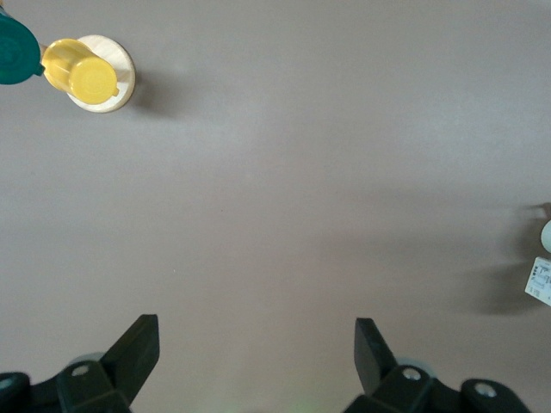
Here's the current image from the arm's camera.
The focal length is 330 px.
### What does the arm have to do, in the gripper's frame, to bring its fingertips to the green cap at (20, 49)?
11.4 inches to the left, 9.0 inches up and 9.5 inches forward

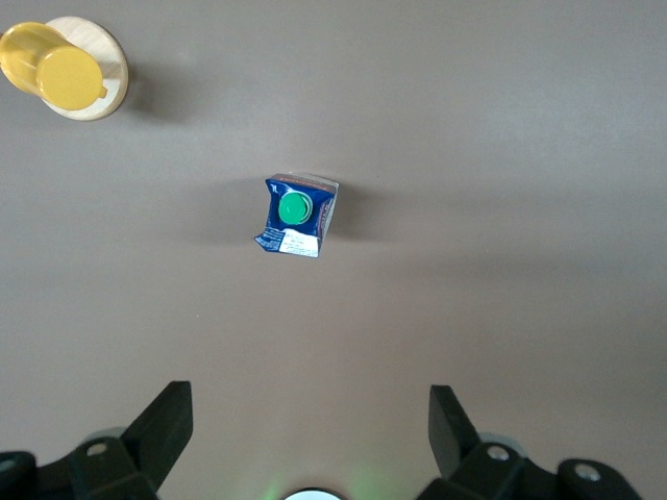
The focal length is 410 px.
### What does the arm have to do, in the gripper's frame, to bring its fingertips to the green cap at (295, 207)?
1.2 inches to the left, 3.4 inches up and 9.3 inches forward

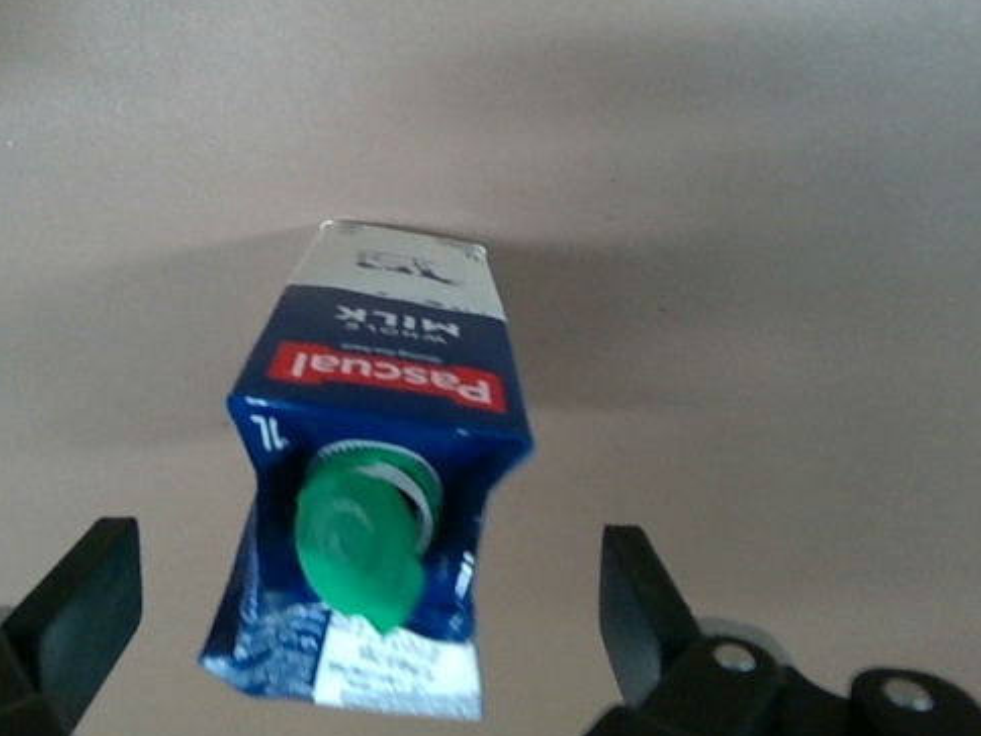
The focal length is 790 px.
### What does the arm have to do, in the gripper's frame, to bring its fingertips to the green cap at (371, 496)?
0.0 inches to the left, 0.6 inches up and 0.0 inches forward

